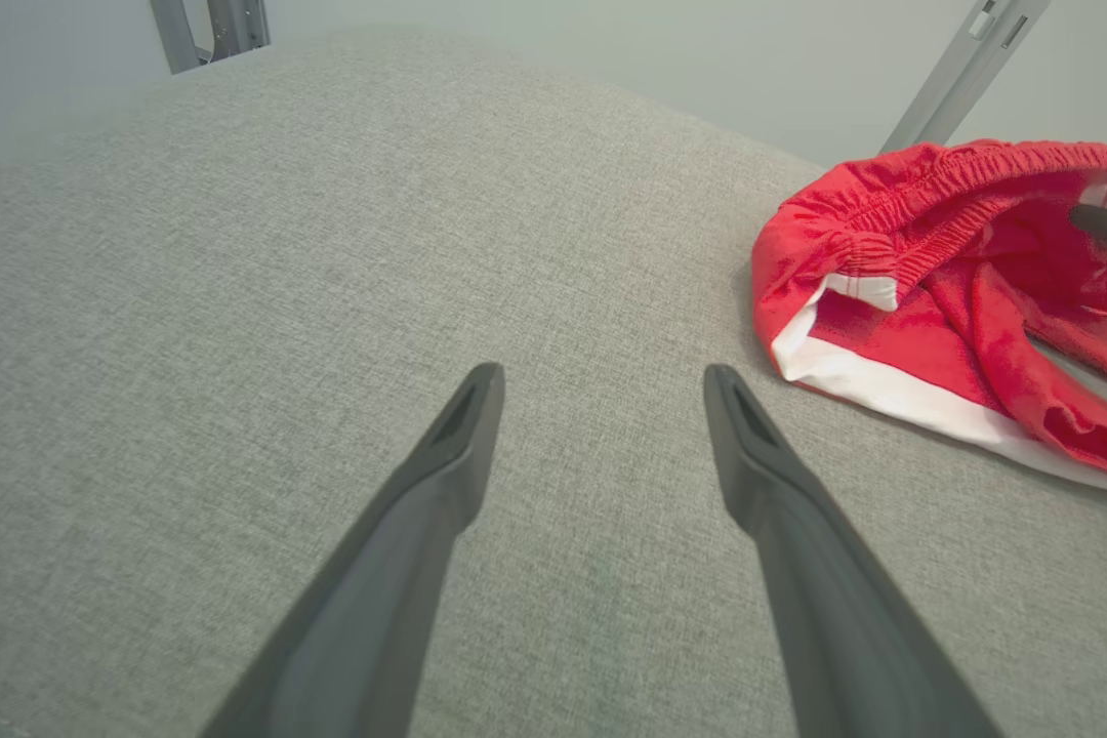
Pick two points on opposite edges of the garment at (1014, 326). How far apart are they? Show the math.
Physical size ≈ 12.8 cm
Endpoints: (980, 447), (1066, 144)
Size in the image = √((1066 − 980)² + (447 − 144)²) = 315 px
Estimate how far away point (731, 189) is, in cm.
29.7
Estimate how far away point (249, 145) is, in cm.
21.7
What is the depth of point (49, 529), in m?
0.12
